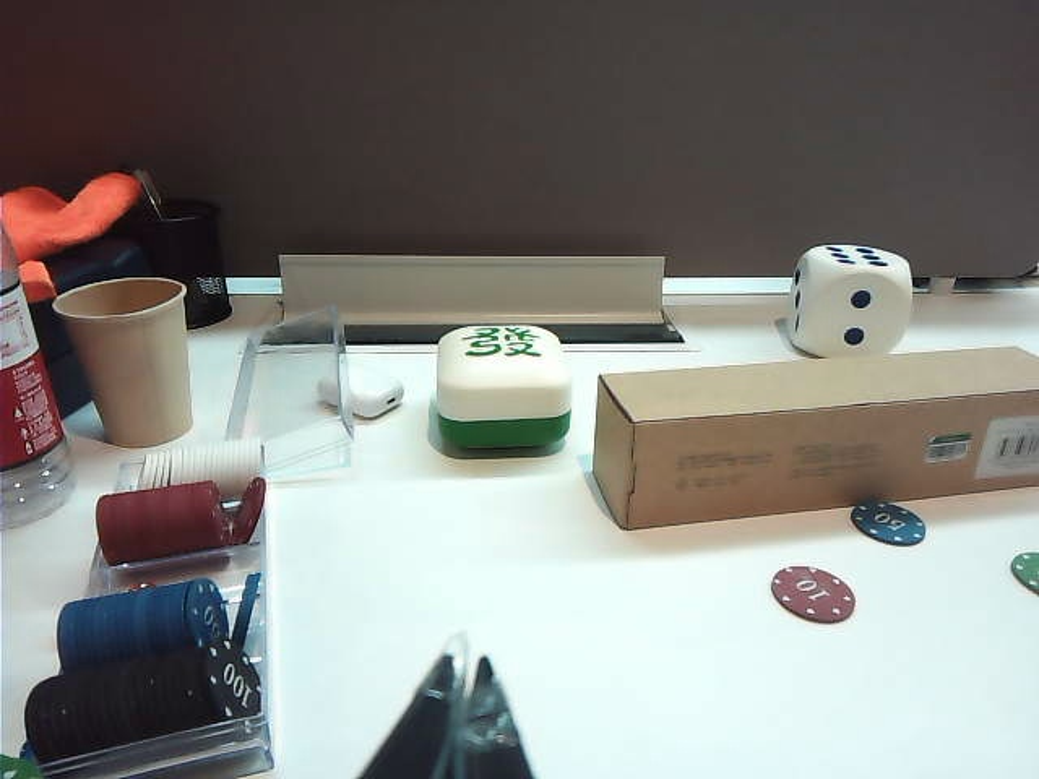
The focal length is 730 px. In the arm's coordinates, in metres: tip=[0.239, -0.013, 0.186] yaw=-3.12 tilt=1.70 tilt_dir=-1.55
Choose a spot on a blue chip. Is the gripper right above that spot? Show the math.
Blue chip: at (888, 523)
Going straight down, the gripper lands: below the picture
Offset right in the picture ≈ 0.202 m
Offset up in the picture ≈ 0.285 m
Picture right, in the arm's axes = (cos(yaw), sin(yaw)) = (cos(-3.12), sin(-3.12)) = (-1.000, -0.022)
Picture up, in the arm's axes = (-sin(yaw), cos(yaw)) = (0.022, -1.000)
Move = offset right × picture right + offset up × picture up = 0.202 × (-1.000, -0.022) + 0.285 × (0.022, -1.000) = (-0.196, -0.289) m
New position = tip + move = (0.239, -0.013) + (-0.196, -0.289) = (0.043, -0.302) m
Length of the move = √((-0.196)² + (-0.289)²) = 0.349 m
Lined up (within 0.02 m)? 0.349 ≥ 0.02, so no
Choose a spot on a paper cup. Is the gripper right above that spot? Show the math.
Paper cup: at (124, 323)
Going straight down, the gripper lands: below the picture
Offset right in the picture ≈ -0.237 m
Offset up in the picture ≈ 0.347 m
Picture right, in the arm's axes = (cos(yaw), sin(yaw)) = (cos(-3.12), sin(-3.12)) = (-1.000, -0.022)
Picture up, in the arm's axes = (-sin(yaw), cos(yaw)) = (0.022, -1.000)
Move = offset right × picture right + offset up × picture up = -0.237 × (-1.000, -0.022) + 0.347 × (0.022, -1.000) = (0.245, -0.342) m
New position = tip + move = (0.239, -0.013) + (0.245, -0.342) = (0.484, -0.355) m
Length of the move = √(0.245² + (-0.342)²) = 0.421 m
Lined up (within 0.02 m)? 0.421 ≥ 0.02, so no
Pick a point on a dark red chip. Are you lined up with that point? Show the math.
Dark red chip: at (806, 591)
Going straight down, the gripper lands: below the picture
Offset right in the picture ≈ 0.138 m
Offset up in the picture ≈ 0.227 m
Picture right, in the arm's axes = (cos(yaw), sin(yaw)) = (cos(-3.12), sin(-3.12)) = (-1.000, -0.022)
Picture up, in the arm's axes = (-sin(yaw), cos(yaw)) = (0.022, -1.000)
Move = offset right × picture right + offset up × picture up = 0.138 × (-1.000, -0.022) + 0.227 × (0.022, -1.000) = (-0.133, -0.230) m
New position = tip + move = (0.239, -0.013) + (-0.133, -0.230) = (0.106, -0.243) m
Length of the move = √((-0.133)² + (-0.230)²) = 0.266 m
Lined up (within 0.02 m)? 0.266 ≥ 0.02, so no
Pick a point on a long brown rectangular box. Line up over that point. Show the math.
Long brown rectangular box: at (698, 445)
Going straight down, the gripper lands: below the picture
Offset right in the picture ≈ 0.093 m
Offset up in the picture ≈ 0.281 m
Picture right, in the arm's axes = (cos(yaw), sin(yaw)) = (cos(-3.12), sin(-3.12)) = (-1.000, -0.022)
Picture up, in the arm's axes = (-sin(yaw), cos(yaw)) = (0.022, -1.000)
Move = offset right × picture right + offset up × picture up = 0.093 × (-1.000, -0.022) + 0.281 × (0.022, -1.000) = (-0.087, -0.283) m
New position = tip + move = (0.239, -0.013) + (-0.087, -0.283) = (0.152, -0.296) m
Length of the move = √((-0.087)² + (-0.283)²) = 0.296 m
Lined up to begin with (within 0.02 m)? 0.296 ≥ 0.02, so no
